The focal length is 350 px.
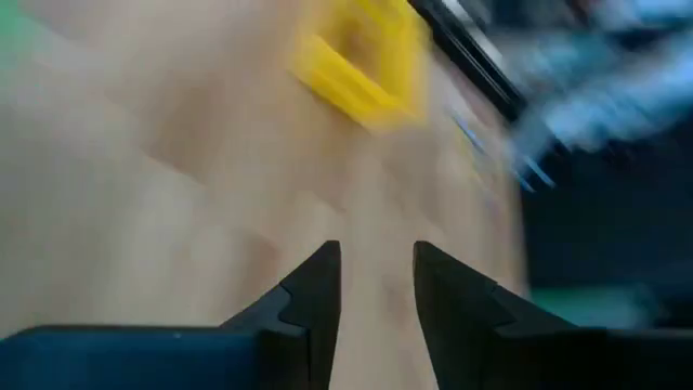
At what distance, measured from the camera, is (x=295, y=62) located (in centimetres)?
30.0

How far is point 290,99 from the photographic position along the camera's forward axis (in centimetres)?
30.3

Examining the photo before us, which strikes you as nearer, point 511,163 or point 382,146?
point 382,146

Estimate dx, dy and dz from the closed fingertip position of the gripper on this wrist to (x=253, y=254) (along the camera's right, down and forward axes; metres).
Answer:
(-0.075, 0.019, 0.130)

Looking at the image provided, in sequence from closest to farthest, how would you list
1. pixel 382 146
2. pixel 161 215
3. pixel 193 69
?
pixel 161 215, pixel 193 69, pixel 382 146

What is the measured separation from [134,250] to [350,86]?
20.6 cm

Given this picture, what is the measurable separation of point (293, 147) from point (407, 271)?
0.16m

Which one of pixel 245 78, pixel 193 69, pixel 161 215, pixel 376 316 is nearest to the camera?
pixel 161 215

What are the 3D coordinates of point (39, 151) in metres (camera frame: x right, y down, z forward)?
(-0.157, -0.024, 0.176)

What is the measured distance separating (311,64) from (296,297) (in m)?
0.26

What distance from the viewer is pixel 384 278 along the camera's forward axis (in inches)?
12.53

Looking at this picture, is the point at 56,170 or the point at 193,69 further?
the point at 193,69

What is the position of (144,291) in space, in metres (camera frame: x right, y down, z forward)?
(-0.111, 0.051, 0.190)

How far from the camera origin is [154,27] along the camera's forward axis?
0.773ft

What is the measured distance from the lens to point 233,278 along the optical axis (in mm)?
225

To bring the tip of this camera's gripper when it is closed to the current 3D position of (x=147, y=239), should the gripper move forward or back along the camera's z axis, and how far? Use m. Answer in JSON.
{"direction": "forward", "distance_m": 0.088}

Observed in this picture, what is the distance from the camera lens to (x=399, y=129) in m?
0.40

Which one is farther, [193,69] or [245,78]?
[245,78]

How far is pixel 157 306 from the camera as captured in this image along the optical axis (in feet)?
0.63

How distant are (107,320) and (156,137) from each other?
4.26 inches

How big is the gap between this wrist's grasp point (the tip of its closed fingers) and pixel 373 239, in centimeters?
21.5

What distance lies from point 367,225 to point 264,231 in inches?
4.17

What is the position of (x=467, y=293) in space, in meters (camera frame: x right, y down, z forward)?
(0.024, 0.019, 0.071)

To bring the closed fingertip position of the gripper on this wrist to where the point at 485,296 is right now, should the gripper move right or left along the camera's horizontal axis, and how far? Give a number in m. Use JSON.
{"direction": "right", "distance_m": 0.017}

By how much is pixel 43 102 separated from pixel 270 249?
151 mm

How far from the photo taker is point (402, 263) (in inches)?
13.41

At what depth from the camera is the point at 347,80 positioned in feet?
0.97
